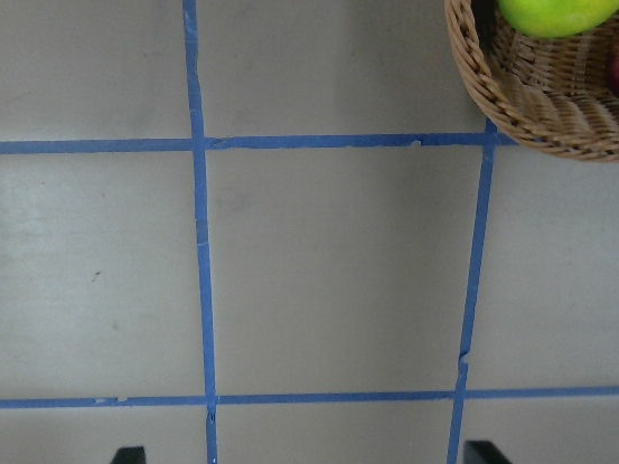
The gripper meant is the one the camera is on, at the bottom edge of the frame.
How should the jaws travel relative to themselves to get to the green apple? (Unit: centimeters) Right: 16.4 cm / up: 20.0 cm / forward: 19.9 cm
